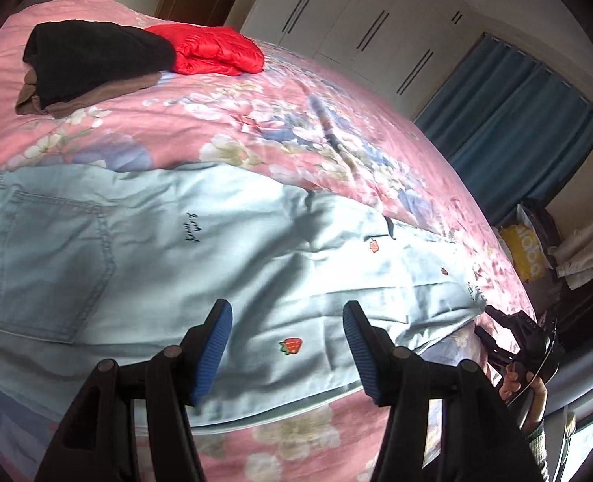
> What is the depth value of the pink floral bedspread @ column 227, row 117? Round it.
Approximately 31 cm.
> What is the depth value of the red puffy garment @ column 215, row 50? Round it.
Approximately 33 cm.
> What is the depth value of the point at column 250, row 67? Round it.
Approximately 41 cm.
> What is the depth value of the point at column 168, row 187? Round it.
Approximately 17 cm.
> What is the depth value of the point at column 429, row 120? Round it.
Approximately 234 cm.
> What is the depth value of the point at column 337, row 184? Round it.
Approximately 32 cm.
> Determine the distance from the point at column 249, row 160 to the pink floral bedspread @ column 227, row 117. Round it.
Approximately 11 cm.
